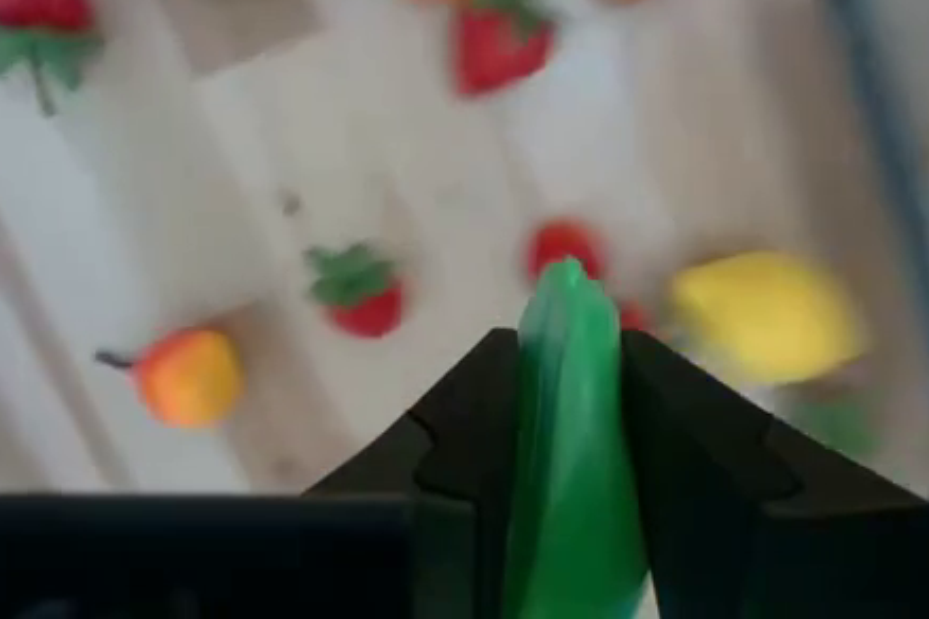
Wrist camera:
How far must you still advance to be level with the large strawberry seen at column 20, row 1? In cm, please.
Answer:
10.1 cm
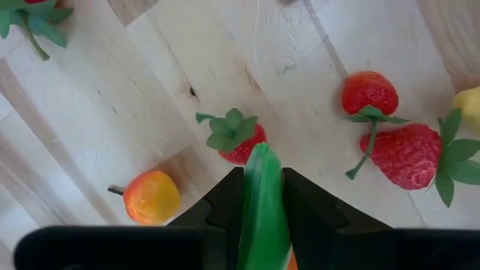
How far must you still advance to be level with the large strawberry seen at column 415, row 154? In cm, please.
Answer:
0.5 cm
